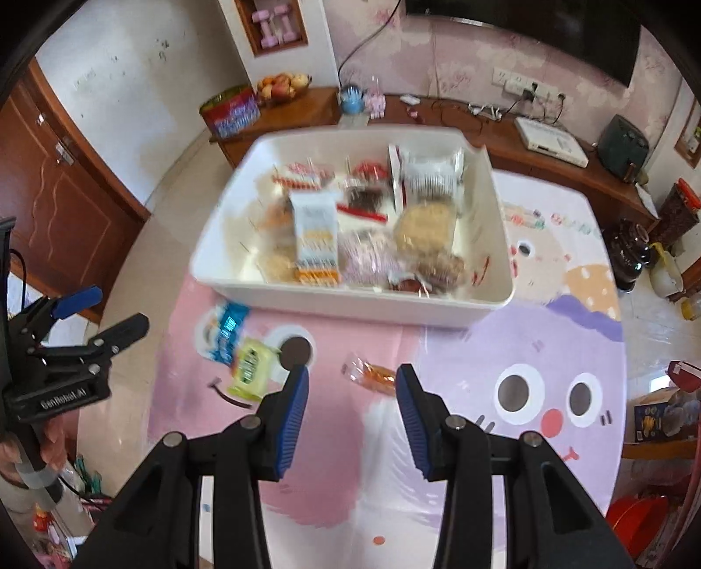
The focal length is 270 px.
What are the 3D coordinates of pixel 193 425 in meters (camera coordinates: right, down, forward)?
(-0.197, 0.155, 0.266)

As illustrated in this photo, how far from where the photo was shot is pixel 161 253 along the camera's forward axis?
1.32 metres

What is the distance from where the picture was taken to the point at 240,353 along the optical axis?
0.916ft

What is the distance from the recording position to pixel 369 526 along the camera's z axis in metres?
0.20

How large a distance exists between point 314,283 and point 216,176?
1.75 m

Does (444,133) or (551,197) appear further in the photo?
(551,197)

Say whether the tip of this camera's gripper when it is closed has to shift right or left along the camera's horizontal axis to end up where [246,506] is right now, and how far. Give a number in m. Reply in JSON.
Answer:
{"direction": "left", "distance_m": 0.025}

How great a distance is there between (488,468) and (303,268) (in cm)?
24.8

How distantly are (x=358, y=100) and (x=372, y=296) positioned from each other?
110.3cm

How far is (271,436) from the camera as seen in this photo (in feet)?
0.23

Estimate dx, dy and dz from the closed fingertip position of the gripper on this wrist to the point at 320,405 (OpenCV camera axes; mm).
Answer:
(-33, 70, 131)

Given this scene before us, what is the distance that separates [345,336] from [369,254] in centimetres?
9.0

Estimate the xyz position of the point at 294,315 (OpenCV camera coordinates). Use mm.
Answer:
(-65, 16, 304)

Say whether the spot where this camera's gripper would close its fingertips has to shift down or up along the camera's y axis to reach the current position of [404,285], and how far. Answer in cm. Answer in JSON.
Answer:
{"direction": "up", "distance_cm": 5.1}

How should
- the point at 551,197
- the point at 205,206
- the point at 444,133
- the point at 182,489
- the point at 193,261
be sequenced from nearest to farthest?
the point at 182,489 < the point at 193,261 < the point at 444,133 < the point at 551,197 < the point at 205,206

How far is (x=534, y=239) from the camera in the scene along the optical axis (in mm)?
298

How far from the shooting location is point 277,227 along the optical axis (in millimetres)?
281

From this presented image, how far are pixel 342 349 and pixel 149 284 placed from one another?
1.52 meters

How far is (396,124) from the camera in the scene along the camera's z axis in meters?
0.90

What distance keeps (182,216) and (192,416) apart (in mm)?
1623

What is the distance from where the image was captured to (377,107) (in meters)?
0.92

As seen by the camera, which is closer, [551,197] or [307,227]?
[307,227]

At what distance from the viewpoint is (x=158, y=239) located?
1.38 meters

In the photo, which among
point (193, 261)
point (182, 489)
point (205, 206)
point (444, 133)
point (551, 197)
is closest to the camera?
point (182, 489)

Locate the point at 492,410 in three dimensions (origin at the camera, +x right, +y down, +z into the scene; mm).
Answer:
(144, 112, 231)

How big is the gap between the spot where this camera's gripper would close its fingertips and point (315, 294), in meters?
0.11

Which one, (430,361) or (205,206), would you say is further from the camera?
(205,206)
